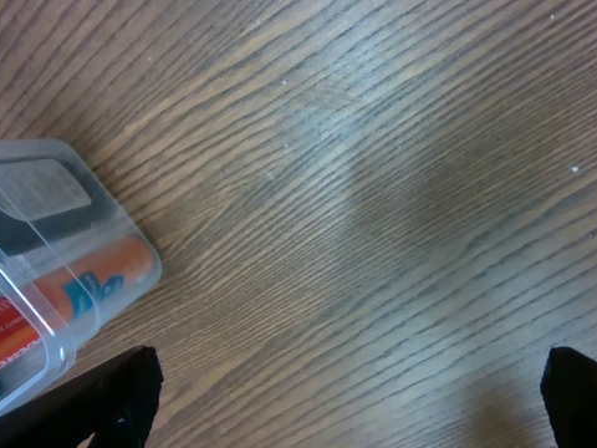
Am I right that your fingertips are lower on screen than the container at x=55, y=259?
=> yes
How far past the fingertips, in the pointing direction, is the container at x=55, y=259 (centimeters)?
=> 10.2 cm
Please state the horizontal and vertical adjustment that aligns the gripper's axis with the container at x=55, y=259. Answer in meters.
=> 0.147 m left / 0.029 m down
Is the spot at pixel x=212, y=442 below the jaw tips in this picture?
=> yes
